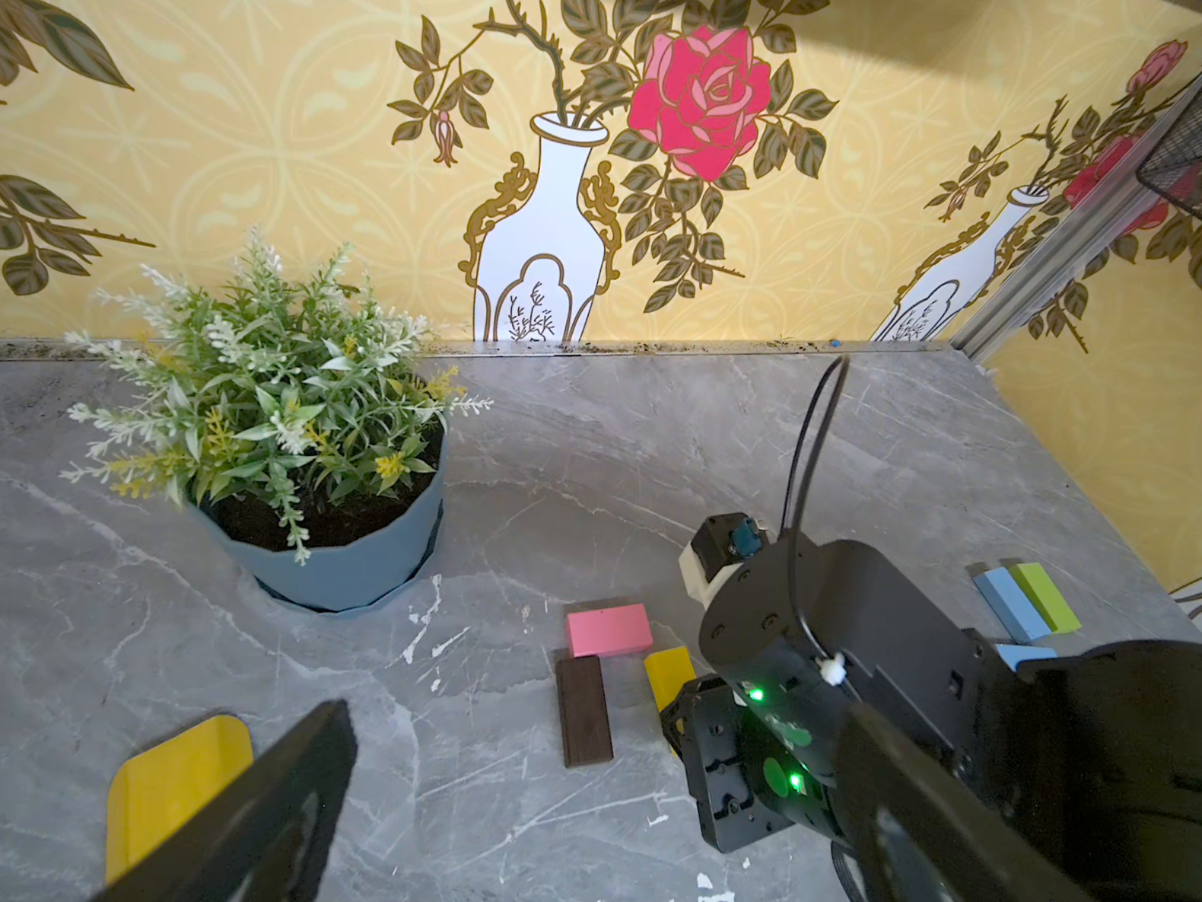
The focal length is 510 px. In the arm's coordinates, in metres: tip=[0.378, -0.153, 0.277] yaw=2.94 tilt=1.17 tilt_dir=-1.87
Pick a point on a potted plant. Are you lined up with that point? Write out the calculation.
Potted plant: at (284, 426)
Going straight down, the gripper lands at: (482, 839)
Error right in the image ≈ -0.103 m
Error up in the image ≈ 0.109 m
Image right, in the arm's axes = (cos(yaw), sin(yaw)) = (cos(2.94), sin(2.94)) = (-0.980, 0.200)
Image up, in the arm's axes = (-sin(yaw), cos(yaw)) = (-0.200, -0.980)
Move = error right × image right + error up × image up = -0.103 × (-0.980, 0.200) + 0.109 × (-0.200, -0.980) = (0.079, -0.127) m
New position = tip + move = (0.378, -0.153) + (0.079, -0.127) = (0.457, -0.280) m
Distance to move = √(0.079² + (-0.127)²) = 0.150 m
Lined up (within 0.02 m)? 0.150 ≥ 0.02, so no
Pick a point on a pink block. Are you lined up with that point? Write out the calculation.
Pink block: at (608, 632)
Going straight down, the gripper lands at: (482, 839)
Error right in the image ≈ 0.076 m
Error up in the image ≈ 0.112 m
Image right, in the arm's axes = (cos(yaw), sin(yaw)) = (cos(2.94), sin(2.94)) = (-0.980, 0.200)
Image up, in the arm's axes = (-sin(yaw), cos(yaw)) = (-0.200, -0.980)
Move = error right × image right + error up × image up = 0.076 × (-0.980, 0.200) + 0.112 × (-0.200, -0.980) = (-0.097, -0.095) m
New position = tip + move = (0.378, -0.153) + (-0.097, -0.095) = (0.281, -0.248) m
Distance to move = √((-0.097)² + (-0.095)²) = 0.136 m
Lined up (within 0.02 m)? 0.136 ≥ 0.02, so no
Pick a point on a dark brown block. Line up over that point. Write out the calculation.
Dark brown block: at (577, 674)
Going straight down, the gripper lands at: (482, 839)
Error right in the image ≈ 0.053 m
Error up in the image ≈ 0.085 m
Image right, in the arm's axes = (cos(yaw), sin(yaw)) = (cos(2.94), sin(2.94)) = (-0.980, 0.200)
Image up, in the arm's axes = (-sin(yaw), cos(yaw)) = (-0.200, -0.980)
Move = error right × image right + error up × image up = 0.053 × (-0.980, 0.200) + 0.085 × (-0.200, -0.980) = (-0.069, -0.073) m
New position = tip + move = (0.378, -0.153) + (-0.069, -0.073) = (0.309, -0.226) m
Distance to move = √((-0.069)² + (-0.073)²) = 0.100 m
Lined up already (within 0.02 m)? 0.100 ≥ 0.02, so no
